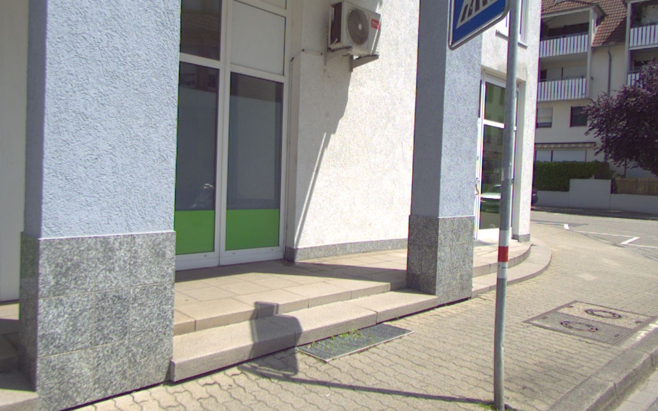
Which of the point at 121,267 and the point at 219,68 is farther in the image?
the point at 219,68

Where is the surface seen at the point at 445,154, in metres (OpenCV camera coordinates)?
(1.22, -0.53, 5.56)

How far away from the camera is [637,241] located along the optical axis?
14.3 metres

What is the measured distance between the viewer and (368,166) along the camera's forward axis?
7.41 meters

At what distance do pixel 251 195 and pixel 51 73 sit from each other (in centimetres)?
361

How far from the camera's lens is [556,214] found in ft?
75.2

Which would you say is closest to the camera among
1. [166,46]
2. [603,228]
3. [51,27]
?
[51,27]

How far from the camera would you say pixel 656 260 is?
10.7 meters

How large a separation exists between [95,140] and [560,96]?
34598mm

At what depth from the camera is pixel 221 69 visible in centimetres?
563

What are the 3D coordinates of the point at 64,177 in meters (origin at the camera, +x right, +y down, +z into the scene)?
(-1.43, -0.15, 2.64)

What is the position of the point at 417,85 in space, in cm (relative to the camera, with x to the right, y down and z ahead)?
(95, -126, 567)

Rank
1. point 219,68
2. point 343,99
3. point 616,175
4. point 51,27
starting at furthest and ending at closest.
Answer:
point 616,175 → point 343,99 → point 219,68 → point 51,27

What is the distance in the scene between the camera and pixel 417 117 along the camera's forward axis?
5.71 meters

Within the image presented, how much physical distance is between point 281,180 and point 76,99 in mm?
3789

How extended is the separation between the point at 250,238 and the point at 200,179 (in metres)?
1.00

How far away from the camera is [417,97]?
5.70 meters

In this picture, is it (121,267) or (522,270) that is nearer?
(121,267)

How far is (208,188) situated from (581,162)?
2852cm

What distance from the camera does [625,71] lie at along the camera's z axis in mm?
31759

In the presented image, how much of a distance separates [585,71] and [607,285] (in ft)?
94.6

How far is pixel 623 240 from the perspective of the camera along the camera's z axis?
14.5 m

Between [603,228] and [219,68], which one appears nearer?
[219,68]
